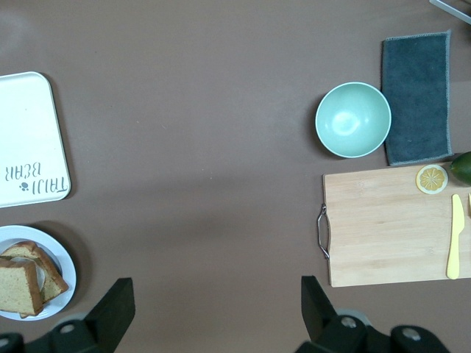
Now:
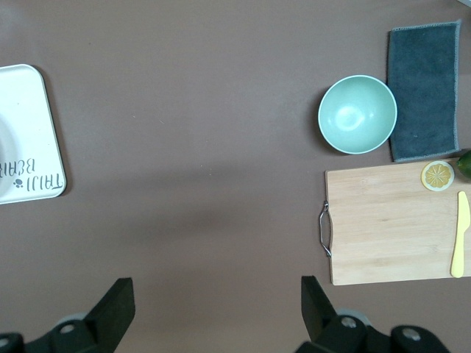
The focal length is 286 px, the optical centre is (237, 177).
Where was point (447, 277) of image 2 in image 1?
[443, 279]
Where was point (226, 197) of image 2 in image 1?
[226, 200]
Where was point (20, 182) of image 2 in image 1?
[25, 185]
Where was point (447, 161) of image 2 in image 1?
[440, 165]
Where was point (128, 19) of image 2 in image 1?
[133, 29]
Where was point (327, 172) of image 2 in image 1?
[325, 176]
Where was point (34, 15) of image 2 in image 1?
[44, 25]
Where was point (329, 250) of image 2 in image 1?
[327, 252]
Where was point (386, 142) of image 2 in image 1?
[381, 146]
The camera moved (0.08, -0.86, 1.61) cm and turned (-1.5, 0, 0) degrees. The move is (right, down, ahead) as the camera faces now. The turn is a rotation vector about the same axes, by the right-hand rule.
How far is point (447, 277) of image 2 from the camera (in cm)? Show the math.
Match in image 1: (443, 279)
Lens distortion: small
With the camera's turn undone = (443, 279) rotated by (1.5, 0, 0) degrees = (441, 271)
Disparity in x = 441 - 447 = -6 px, too small to triangulate
Estimated depth ≈ 56.4 cm
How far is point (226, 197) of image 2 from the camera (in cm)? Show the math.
Match in image 1: (226, 200)
Lens distortion: small
With the camera's turn undone = (226, 200) rotated by (1.5, 0, 0) degrees = (226, 192)
Disparity in y = 192 - 197 = -5 px, too small to triangulate
Estimated depth ≈ 57.2 cm
